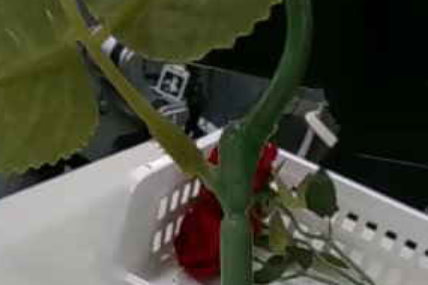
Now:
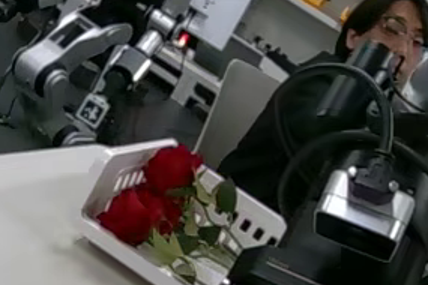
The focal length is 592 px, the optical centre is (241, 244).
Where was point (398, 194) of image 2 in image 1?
out of view
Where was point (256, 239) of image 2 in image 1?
[368, 236]
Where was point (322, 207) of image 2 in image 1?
out of view
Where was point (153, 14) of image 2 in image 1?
out of view
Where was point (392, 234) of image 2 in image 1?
out of view
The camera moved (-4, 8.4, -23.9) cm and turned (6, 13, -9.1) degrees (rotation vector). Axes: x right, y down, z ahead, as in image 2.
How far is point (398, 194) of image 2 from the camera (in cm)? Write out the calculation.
Match in image 1: out of view, so can't triangulate
Estimated depth ~ 27.4 cm
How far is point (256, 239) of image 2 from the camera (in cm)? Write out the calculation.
Match in image 1: (368, 236)
Lens distortion: small
Without the rotation = (368, 236) rotated by (-6, -13, 9.1) degrees = (227, 307)
Shift in y = 307 - 239 = 68 px
Pixels from centre = 307 - 244 = 63 px
Depth = (focal length * move down - pixels from centre * move ahead) / shift = (592 * 8.4 - 63 * (-23.9)) / 68 = (4972.8 - (-1505.7)) / 68 = 6478.5 / 68 = 95.3 cm
